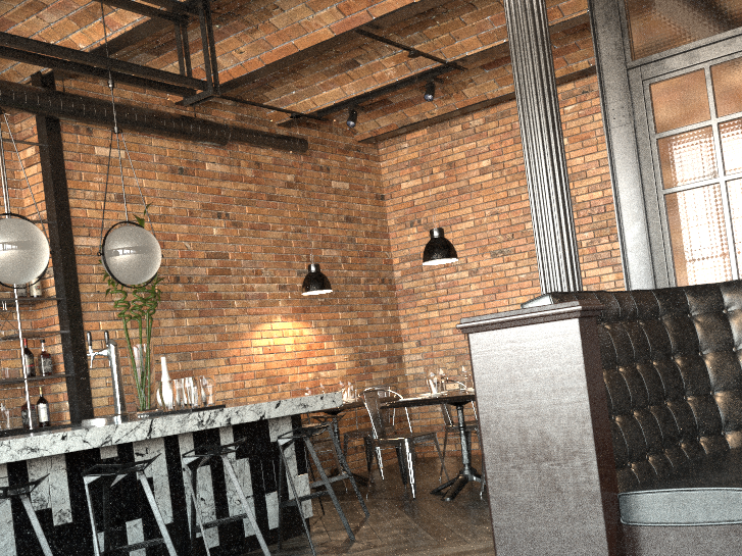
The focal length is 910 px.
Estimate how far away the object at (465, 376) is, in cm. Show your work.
Opposite edges: (464, 364), (466, 392)
True size: about 22.3 cm
Size in the image = sqrt((466 - 464)^2 + (392 - 364)^2) = 28 px
Depth = focal length * true size / size in the image = 910 * 22.3 / 28 = 724.8 cm
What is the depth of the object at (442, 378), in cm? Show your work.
Opposite edges: (441, 367), (443, 394)
True size: about 20.4 cm
Size in the image = sqrt((443 - 441)^2 + (394 - 367)^2) = 27 px
Depth = focal length * true size / size in the image = 910 * 20.4 / 27 = 687.6 cm
